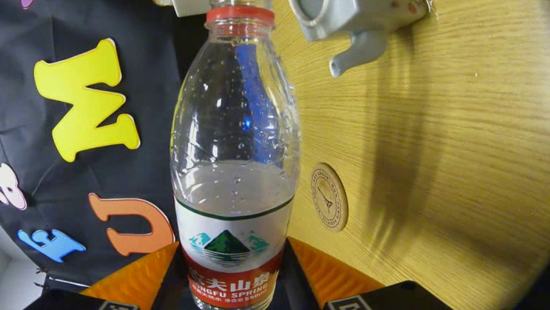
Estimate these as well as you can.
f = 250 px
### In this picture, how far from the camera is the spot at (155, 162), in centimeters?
Approximately 58.2 centimeters.

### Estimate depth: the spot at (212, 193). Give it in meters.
Approximately 0.087 meters.

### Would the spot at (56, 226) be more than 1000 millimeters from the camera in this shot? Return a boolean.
False

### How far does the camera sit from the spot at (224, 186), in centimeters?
Approximately 8.7 centimeters.

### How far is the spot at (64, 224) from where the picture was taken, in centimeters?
Approximately 56.7 centimeters.

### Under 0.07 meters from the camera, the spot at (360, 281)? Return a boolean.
False

